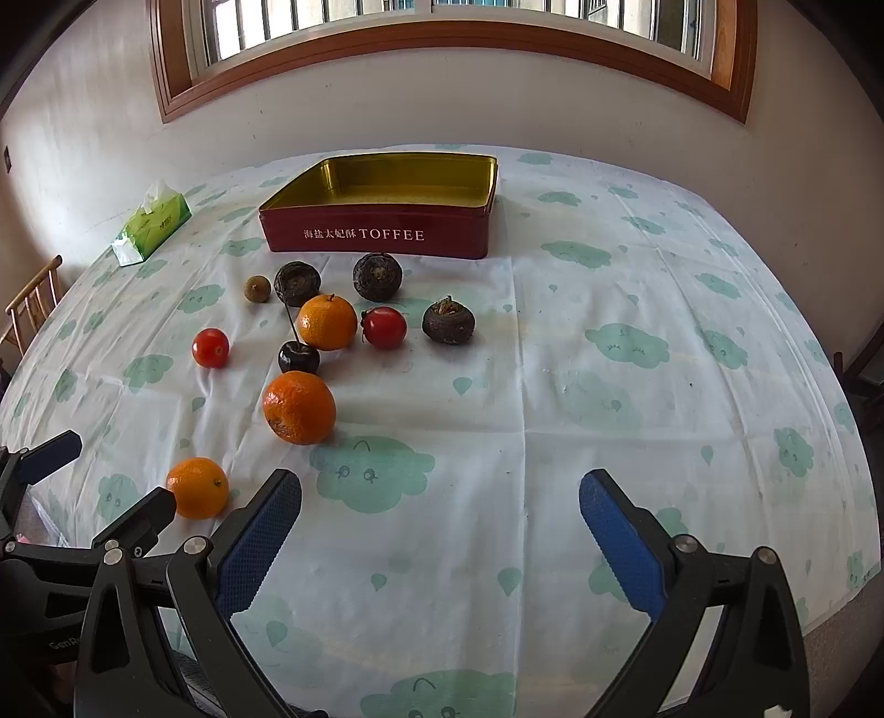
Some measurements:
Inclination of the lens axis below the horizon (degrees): 50
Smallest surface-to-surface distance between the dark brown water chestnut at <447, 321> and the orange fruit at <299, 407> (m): 0.08
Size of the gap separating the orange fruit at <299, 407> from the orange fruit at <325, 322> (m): 0.04
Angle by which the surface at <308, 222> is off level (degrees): 88
